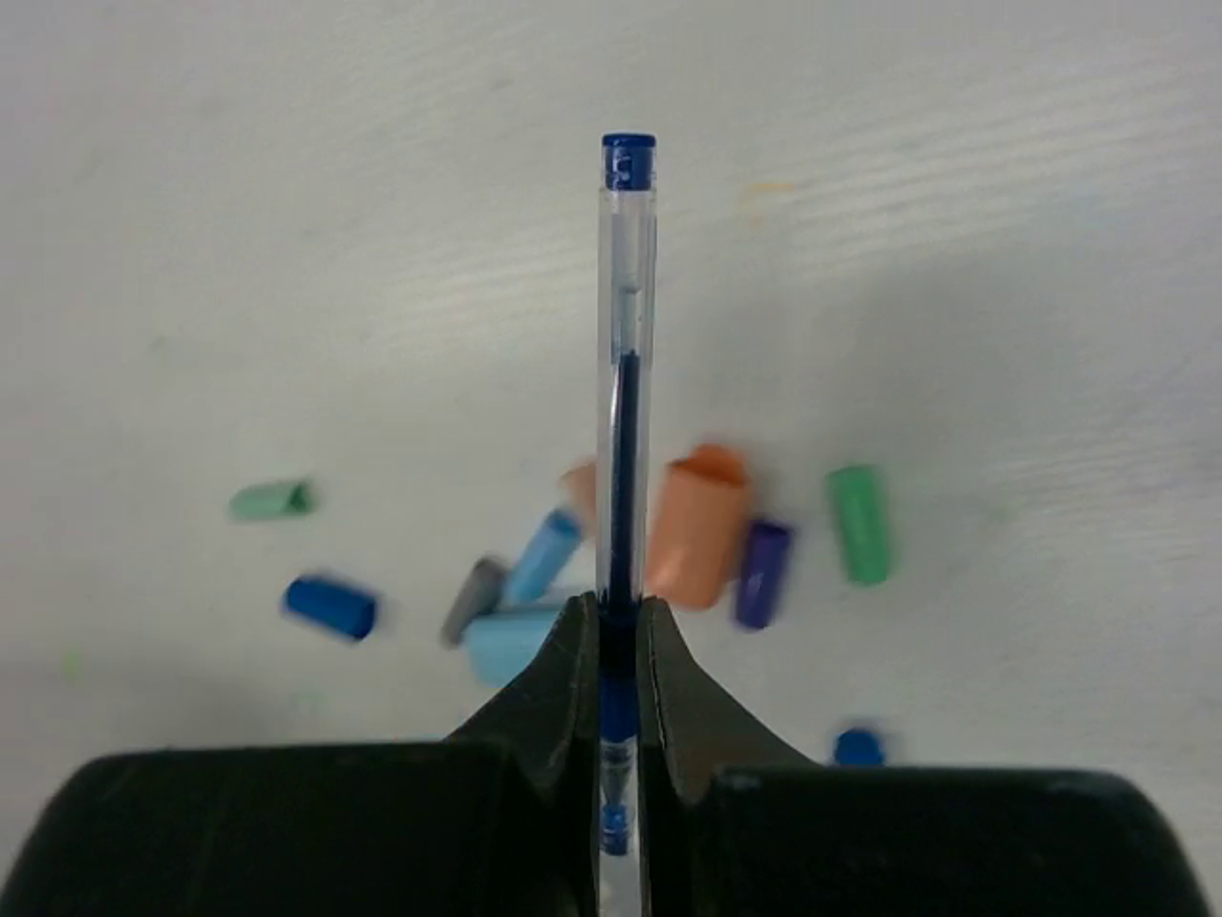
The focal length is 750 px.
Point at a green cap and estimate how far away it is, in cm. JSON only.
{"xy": [854, 488], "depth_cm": 19.4}
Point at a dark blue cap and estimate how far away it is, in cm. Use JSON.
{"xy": [625, 151], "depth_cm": 10.2}
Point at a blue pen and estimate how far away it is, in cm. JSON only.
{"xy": [617, 631], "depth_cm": 12.9}
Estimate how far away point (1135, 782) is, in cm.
19.4
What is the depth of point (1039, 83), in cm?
16.0
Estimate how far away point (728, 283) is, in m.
0.193
